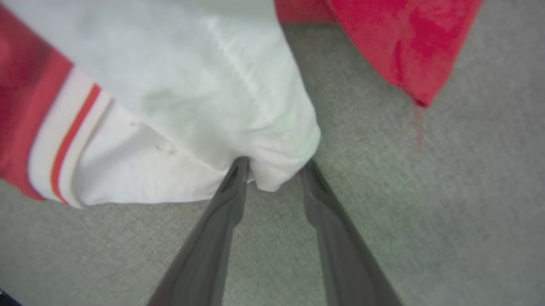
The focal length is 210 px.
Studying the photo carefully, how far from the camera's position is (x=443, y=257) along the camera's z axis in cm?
9.5

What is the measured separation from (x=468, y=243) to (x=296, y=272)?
0.082 meters

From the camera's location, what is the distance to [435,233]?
0.295 feet

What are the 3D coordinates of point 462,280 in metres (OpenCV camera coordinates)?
(0.099, 0.067, 0.102)

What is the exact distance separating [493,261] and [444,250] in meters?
0.035

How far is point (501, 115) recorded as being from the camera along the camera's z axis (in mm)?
80

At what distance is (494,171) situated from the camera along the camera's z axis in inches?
3.27

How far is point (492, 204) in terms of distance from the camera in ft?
0.283

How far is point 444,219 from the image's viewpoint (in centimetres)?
8.8

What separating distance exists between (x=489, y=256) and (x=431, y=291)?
0.110 ft

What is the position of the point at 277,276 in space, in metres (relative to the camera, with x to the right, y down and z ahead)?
(0.003, 0.061, 0.100)

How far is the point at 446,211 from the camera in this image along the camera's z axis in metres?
0.087

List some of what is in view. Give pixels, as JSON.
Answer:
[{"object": "white sleeve", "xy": [238, 85]}]

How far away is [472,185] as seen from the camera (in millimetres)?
84
